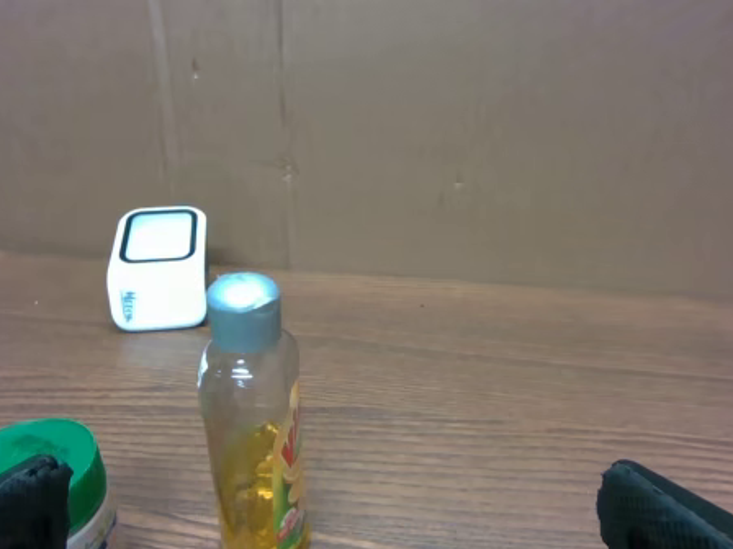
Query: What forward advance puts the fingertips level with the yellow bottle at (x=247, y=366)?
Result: The yellow bottle is 4.7 inches ahead.
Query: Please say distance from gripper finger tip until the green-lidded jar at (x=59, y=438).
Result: It's 8.4 inches.
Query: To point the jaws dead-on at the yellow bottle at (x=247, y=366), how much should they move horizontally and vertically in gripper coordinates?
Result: To line the gripper up with the yellow bottle at (x=247, y=366) in its own frame, it should move 1.7 inches left and 2.0 inches down.
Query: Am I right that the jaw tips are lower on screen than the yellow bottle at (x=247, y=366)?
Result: Yes.
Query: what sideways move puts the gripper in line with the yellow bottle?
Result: 1.7 inches left to line up with the yellow bottle.
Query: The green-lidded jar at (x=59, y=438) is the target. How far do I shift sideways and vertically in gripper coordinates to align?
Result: The sideways and vertical offset from the gripper's axis to the green-lidded jar at (x=59, y=438) is 5.5 inches left and 3.9 inches down.
